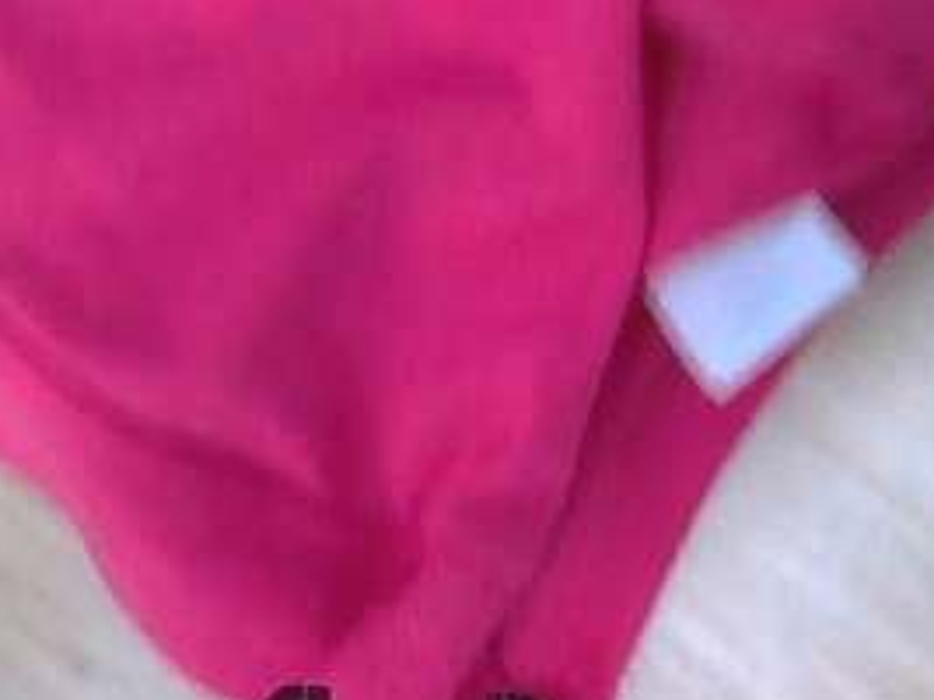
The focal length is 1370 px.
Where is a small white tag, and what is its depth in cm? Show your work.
Location: (750, 292)
Edges: (676, 350), (835, 219)
Span in pixels = √((835 − 676)² + (350 − 219)²) = 206 px
True span ≈ 2.8 cm
Depth = focal length × true span / span in pixels = 1370 × 2.8 / 206 = 18.6 cm
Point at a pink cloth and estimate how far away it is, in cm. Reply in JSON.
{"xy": [236, 96], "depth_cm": 20.6}
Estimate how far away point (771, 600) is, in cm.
22.6
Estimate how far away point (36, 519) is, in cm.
26.1
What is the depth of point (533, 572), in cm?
22.2
